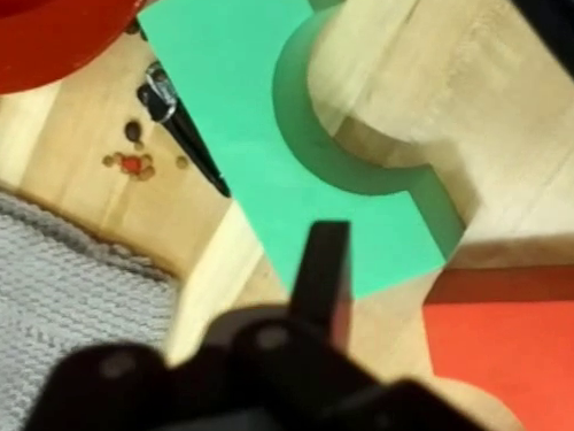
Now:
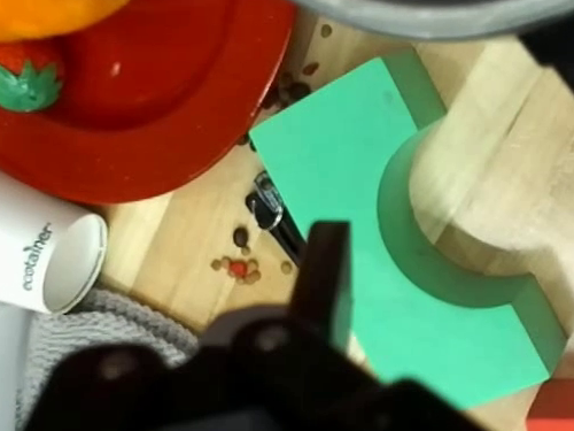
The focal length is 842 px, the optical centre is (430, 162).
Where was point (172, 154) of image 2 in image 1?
[56, 41]
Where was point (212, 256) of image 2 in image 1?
[104, 152]
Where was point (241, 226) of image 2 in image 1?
[133, 120]
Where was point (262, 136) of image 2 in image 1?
[152, 20]
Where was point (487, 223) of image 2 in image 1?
[386, 114]
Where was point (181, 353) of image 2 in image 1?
[73, 252]
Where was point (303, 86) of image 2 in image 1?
out of view
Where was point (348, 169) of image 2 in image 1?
[242, 55]
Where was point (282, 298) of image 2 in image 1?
[178, 194]
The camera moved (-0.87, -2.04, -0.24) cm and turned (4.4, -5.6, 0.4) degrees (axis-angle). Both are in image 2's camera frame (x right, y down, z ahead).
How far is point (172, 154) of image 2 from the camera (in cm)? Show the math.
Same point in image 1: (56, 41)
Lens distortion: small
With the camera's turn undone = (56, 41) rotated by (-4.4, 5.6, -0.4) degrees = (153, 112)
Shift in y = 112 - 154 = -42 px
Pixels from centre = 112 - 162 = -50 px
Depth = (focal length × move down - pixels from centre × move ahead) / shift = (842 × (-2.04) - (-50) × (-0.24)) / (-42) = (-1717.68 - 12) / (-42) = -1729.68 / (-42) = 41.2 cm
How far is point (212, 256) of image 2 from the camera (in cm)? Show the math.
Same point in image 1: (104, 152)
Lens distortion: small
With the camera's turn undone = (104, 152) rotated by (-4.4, 5.6, -0.4) degrees = (195, 218)
Shift in y = 218 - 256 = -38 px
Pixels from centre = 218 - 162 = 56 px
Depth = (focal length × move down - pixels from centre × move ahead) / shift = (842 × (-2.04) - 56 × (-0.24)) / (-38) = (-1717.68 - (-13.44)) / (-38) = -1704.24 / (-38) = 44.8 cm
